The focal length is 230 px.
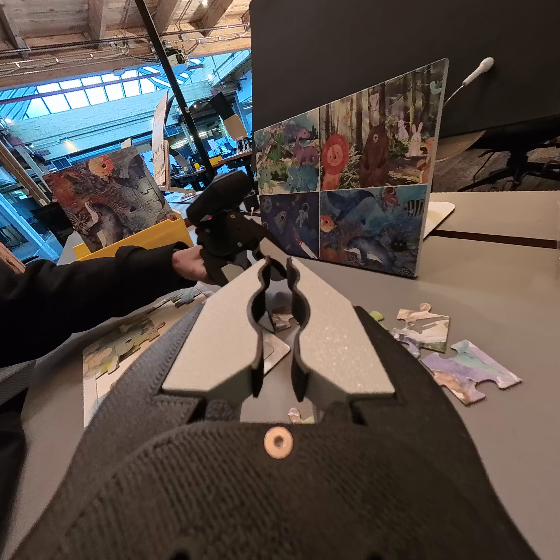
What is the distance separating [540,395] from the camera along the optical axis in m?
0.16

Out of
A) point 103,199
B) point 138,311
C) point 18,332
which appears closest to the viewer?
point 18,332

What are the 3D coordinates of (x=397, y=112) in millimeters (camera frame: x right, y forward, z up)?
(130, 260, 186)

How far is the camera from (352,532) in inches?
1.53

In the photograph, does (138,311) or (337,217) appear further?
(138,311)

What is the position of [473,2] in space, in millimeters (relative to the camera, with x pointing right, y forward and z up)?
(182, 221, 261)

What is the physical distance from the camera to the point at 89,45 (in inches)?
169.95

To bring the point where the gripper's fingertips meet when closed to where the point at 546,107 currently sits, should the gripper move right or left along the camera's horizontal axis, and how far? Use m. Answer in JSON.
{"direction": "right", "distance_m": 0.234}

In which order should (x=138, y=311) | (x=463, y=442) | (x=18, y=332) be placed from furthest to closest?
(x=138, y=311) > (x=18, y=332) > (x=463, y=442)

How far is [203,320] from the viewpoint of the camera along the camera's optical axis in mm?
87

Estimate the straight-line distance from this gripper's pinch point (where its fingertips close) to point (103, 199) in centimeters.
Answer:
63.3

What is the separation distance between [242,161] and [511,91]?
124.32 inches

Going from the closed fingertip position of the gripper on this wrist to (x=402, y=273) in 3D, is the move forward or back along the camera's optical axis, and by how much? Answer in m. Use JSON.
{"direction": "forward", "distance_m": 0.151}

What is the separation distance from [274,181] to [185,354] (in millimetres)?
410

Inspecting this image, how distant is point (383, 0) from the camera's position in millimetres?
271

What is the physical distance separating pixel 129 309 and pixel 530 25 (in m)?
0.57

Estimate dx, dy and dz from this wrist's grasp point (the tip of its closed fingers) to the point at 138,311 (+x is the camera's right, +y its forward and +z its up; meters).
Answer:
(-0.270, 0.296, -0.074)

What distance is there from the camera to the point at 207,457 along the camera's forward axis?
47mm

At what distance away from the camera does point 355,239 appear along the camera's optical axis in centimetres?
34.2

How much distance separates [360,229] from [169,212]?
0.51 meters

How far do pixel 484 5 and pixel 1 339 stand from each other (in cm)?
66.6

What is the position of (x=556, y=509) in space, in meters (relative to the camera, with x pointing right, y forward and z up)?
(0.145, 0.123, -0.121)

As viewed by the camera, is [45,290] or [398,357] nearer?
[398,357]

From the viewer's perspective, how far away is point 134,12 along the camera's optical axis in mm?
4243

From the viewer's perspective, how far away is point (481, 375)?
185 millimetres

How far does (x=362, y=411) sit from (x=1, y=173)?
7167 mm

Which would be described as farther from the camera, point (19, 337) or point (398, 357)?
point (19, 337)
